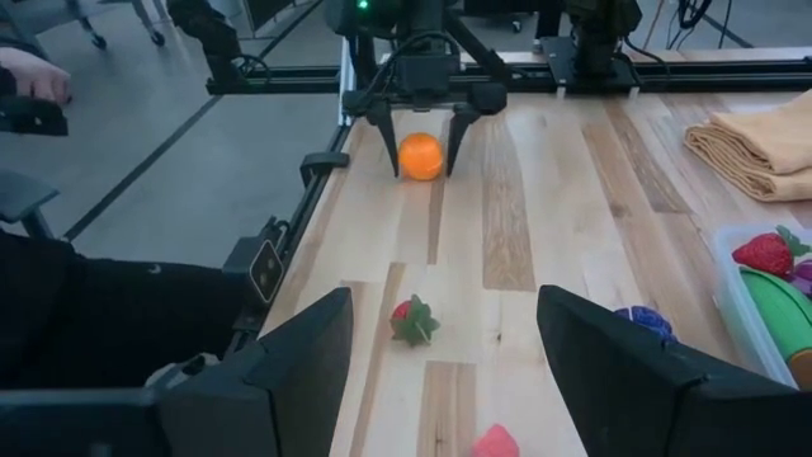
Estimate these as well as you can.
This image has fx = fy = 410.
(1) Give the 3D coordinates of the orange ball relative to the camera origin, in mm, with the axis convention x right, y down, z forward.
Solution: (17, -96, 474)
